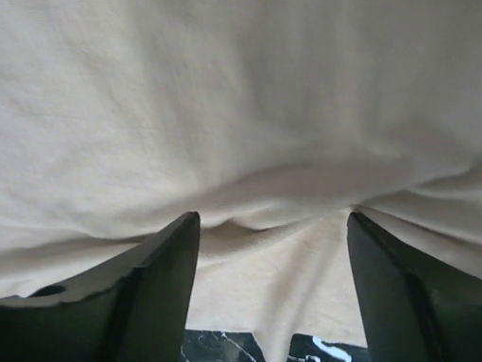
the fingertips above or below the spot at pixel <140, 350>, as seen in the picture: above
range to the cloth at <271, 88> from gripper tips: 5.3 cm
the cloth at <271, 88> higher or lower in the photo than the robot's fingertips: higher
